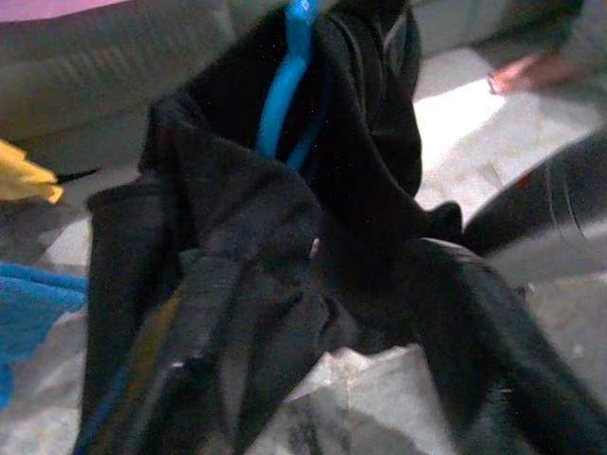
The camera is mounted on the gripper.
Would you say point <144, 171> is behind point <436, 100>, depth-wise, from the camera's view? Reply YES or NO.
NO
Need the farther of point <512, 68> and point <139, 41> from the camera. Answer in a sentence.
Point <512, 68> is the farther one.
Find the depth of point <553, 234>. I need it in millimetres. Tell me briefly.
286 millimetres.
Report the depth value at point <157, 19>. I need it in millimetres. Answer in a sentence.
I'd say 644 millimetres.
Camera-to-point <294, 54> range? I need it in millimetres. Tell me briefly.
130 millimetres or so.
